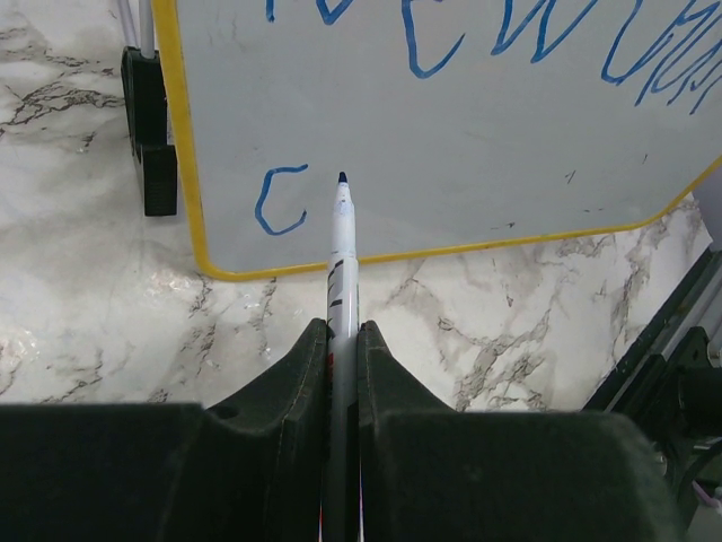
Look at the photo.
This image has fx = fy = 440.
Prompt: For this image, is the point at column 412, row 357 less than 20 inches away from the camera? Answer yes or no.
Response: yes

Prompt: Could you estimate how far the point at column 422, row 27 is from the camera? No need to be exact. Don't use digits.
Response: five inches

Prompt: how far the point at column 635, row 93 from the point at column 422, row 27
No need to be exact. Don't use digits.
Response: four inches

